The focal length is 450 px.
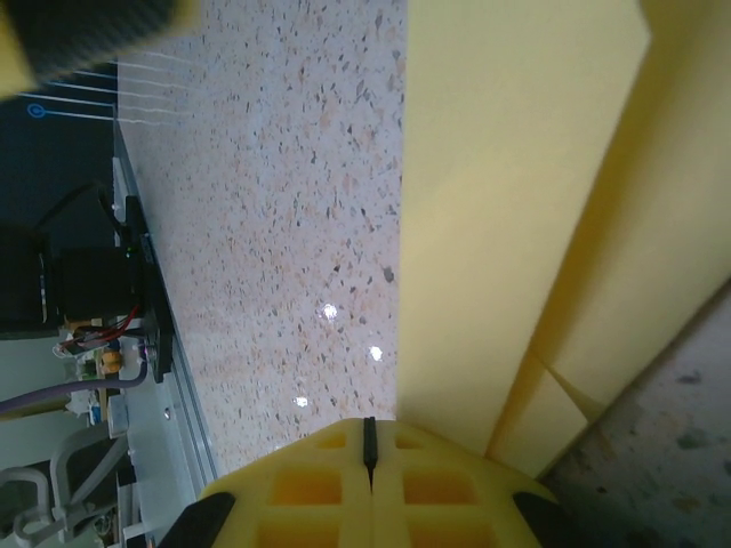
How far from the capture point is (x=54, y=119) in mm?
559

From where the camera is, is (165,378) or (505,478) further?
(165,378)

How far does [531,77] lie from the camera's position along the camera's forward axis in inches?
2.20

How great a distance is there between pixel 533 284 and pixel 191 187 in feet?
0.768

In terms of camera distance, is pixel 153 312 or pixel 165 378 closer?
pixel 153 312

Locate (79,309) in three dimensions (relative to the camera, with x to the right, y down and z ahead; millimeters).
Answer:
(-234, 25, 360)

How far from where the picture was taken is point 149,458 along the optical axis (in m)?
0.531

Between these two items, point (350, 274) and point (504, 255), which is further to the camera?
point (350, 274)

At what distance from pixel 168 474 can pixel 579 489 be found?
16.61 inches

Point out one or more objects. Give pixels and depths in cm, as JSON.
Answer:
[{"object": "paper", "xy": [514, 171], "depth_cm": 6.0}]

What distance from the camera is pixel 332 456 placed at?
73 mm

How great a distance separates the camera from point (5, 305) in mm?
317

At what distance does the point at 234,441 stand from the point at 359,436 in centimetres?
15.9

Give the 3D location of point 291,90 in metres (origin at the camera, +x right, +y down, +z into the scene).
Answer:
(-0.023, -0.057, 0.134)

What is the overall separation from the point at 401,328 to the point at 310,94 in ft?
0.247

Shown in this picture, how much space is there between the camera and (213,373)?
0.242 m

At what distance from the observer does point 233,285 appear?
0.197 m

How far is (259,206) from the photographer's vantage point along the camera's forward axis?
0.164m
